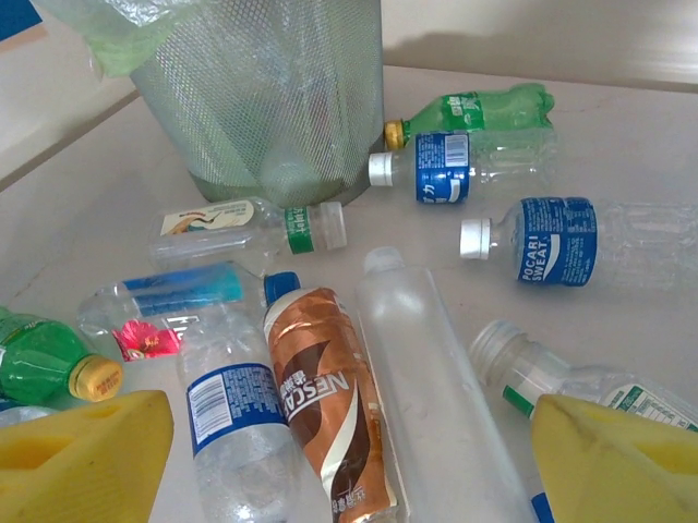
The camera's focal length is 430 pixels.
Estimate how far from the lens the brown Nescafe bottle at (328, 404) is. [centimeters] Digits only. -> 23.6
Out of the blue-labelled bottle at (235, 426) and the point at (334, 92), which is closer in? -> blue-labelled bottle at (235, 426)
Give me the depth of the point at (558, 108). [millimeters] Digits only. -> 478
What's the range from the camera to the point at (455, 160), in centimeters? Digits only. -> 35.9
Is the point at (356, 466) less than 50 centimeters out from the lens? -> yes
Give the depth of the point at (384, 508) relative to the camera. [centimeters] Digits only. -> 21.7
